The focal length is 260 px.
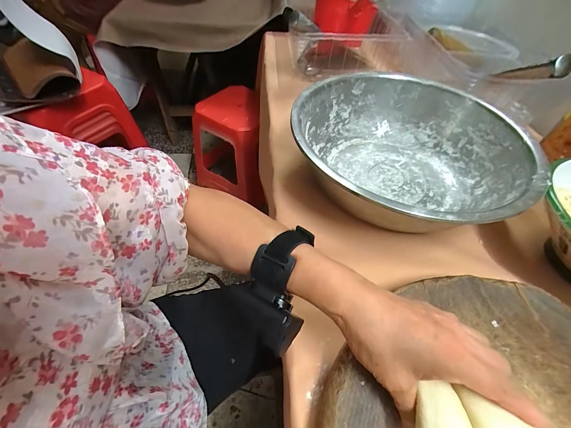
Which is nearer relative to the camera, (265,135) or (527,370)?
(527,370)

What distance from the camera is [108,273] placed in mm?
166

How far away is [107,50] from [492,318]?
1.258 m

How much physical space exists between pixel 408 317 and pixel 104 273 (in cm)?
21.2

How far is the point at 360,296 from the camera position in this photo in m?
0.205

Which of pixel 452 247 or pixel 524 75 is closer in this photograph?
pixel 452 247

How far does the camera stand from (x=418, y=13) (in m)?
0.734

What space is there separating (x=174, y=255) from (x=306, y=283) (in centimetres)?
12.0

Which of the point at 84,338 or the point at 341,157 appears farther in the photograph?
the point at 341,157

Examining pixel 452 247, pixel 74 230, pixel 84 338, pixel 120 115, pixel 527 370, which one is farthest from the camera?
pixel 120 115

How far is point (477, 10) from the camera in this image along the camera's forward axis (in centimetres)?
76.9

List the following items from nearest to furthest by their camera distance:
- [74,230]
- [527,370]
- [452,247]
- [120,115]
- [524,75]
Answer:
[74,230] < [527,370] < [452,247] < [524,75] < [120,115]

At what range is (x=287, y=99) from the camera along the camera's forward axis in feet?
2.010

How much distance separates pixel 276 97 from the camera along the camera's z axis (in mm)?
605

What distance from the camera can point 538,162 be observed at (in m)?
0.337

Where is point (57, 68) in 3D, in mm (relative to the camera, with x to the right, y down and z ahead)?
(-688, -439, 792)

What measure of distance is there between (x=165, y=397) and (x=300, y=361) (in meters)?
0.141

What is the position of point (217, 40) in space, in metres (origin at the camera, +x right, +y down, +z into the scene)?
(-0.220, -0.560, 0.846)

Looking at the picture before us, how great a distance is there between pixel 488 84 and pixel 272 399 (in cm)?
99.1

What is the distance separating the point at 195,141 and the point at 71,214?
1.057m

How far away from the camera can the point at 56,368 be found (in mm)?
167

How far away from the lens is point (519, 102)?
0.593m

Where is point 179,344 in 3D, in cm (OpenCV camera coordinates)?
(-14.1, 17.3, 34.8)
